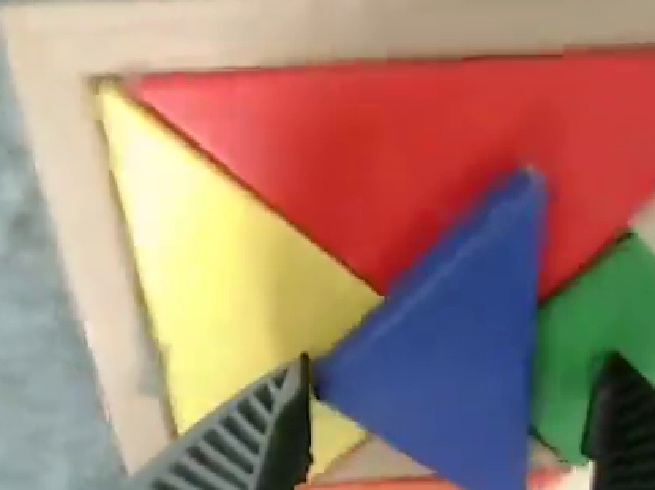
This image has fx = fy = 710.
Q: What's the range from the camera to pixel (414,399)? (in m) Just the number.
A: 0.115
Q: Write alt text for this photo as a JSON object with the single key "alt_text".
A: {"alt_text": "Close-up of a robot gripper at a blue triangle above red, yellow and green shapes in a wooden frame"}
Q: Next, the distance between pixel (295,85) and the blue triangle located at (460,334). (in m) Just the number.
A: 0.044
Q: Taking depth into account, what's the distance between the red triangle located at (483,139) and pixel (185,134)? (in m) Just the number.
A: 0.043
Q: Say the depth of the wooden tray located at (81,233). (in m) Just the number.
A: 0.115
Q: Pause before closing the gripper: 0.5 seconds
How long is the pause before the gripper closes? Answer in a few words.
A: 0.5 seconds
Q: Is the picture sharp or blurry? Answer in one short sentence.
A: The picture is somewhat blurry, with soft edges and little fine detail.
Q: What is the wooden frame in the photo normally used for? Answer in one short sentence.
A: It holds the puzzle's flat shapes in place as they are fitted together.
